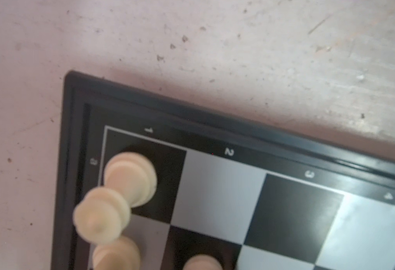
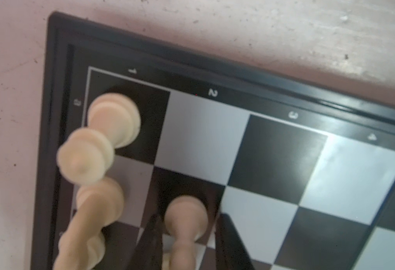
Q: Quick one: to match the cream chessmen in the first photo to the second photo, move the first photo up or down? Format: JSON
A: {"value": "up"}
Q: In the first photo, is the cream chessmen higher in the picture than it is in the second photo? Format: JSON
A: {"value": "no"}
